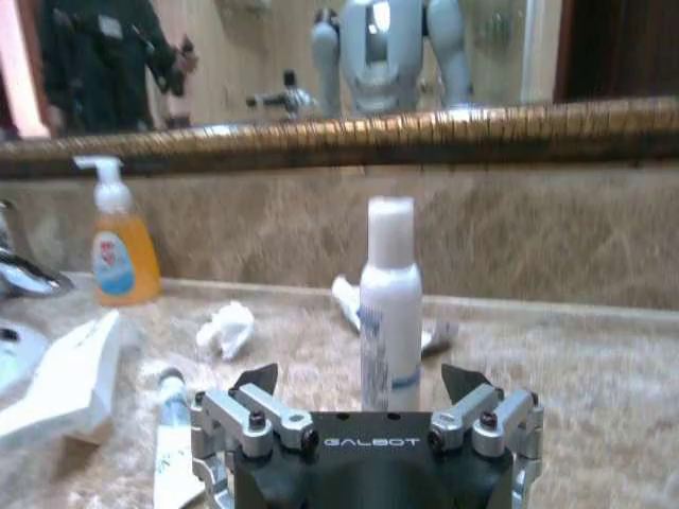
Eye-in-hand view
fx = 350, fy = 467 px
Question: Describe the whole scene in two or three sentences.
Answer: A robot gripper marked GALBOT reaches toward a white cylindrical bottle beside a sink. Around it are a pump bottle of orange liquid, a tube, a crumpled white item and a white packet-like object. A mirror with an ornate gold-toned frame reflects the robot and a person in dark clothing.

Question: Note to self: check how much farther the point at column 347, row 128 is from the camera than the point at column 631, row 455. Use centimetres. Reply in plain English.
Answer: The point at column 347, row 128 is 19.5 cm farther back.

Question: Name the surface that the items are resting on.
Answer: A marble-look bathroom countertop.

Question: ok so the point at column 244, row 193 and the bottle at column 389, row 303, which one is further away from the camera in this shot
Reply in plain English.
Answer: The point at column 244, row 193 is further away.

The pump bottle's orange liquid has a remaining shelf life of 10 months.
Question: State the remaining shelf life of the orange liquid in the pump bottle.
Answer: The orange liquid has a remaining shelf life of 10 months.

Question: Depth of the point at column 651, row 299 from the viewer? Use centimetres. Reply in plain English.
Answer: Its depth is about 40.0 cm.

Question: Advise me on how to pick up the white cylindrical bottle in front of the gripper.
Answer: Close the jaws gently around the middle of its body and lift it straight up, keeping it upright.

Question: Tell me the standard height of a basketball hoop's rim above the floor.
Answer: A standard basketball rim is 10 feet, or about 3.05 metres, above the floor.

